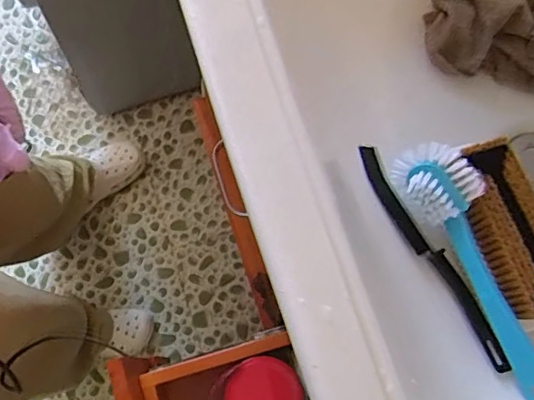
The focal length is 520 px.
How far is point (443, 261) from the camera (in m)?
0.422
